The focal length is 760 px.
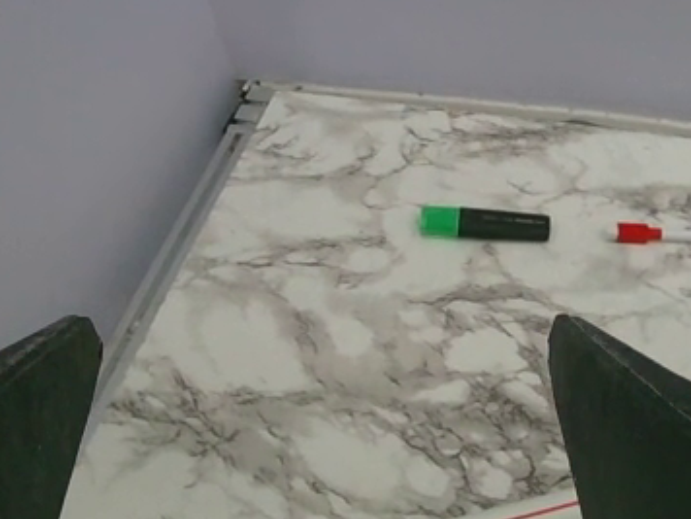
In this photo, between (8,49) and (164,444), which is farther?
(164,444)

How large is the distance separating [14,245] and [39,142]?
0.075 m

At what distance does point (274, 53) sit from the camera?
76.5 cm

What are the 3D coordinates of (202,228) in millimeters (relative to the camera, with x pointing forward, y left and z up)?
(672, 125, 28)

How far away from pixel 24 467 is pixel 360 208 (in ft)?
1.803

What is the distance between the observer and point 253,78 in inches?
31.63

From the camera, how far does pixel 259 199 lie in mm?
683

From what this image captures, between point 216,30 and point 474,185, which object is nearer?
point 474,185

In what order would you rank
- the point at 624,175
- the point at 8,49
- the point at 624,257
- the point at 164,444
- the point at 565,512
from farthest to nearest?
the point at 624,175, the point at 624,257, the point at 164,444, the point at 8,49, the point at 565,512

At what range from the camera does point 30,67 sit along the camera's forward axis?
521mm

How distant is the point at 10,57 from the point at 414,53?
35.9 centimetres

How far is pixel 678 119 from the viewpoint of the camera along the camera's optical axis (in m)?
0.669

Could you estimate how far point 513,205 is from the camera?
63.8 cm

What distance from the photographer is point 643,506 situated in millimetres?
101

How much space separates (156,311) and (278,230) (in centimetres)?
12.2

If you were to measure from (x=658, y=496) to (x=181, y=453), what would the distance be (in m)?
0.489

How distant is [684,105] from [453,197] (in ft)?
0.727

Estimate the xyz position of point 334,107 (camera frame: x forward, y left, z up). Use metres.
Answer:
(0.742, 0.010, 0.148)

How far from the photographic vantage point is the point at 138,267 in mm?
687

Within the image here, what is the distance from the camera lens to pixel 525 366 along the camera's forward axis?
0.548 metres

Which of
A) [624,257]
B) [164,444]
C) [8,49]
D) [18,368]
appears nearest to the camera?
[18,368]

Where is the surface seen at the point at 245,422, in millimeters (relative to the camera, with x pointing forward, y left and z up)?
(554, 72, -117)
